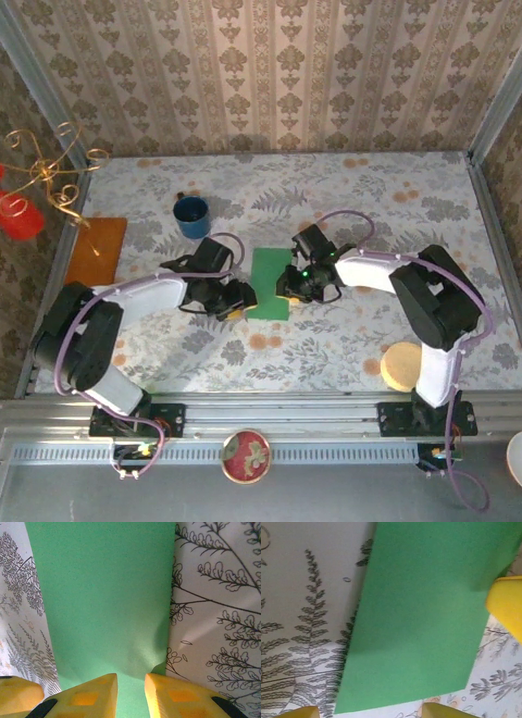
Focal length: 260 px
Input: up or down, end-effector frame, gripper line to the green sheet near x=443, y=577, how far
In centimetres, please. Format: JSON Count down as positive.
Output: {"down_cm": -4}
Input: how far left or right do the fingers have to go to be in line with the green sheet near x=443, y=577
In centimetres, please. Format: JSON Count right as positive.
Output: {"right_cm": 3}
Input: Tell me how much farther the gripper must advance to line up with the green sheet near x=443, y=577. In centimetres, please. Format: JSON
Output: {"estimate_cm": 5}
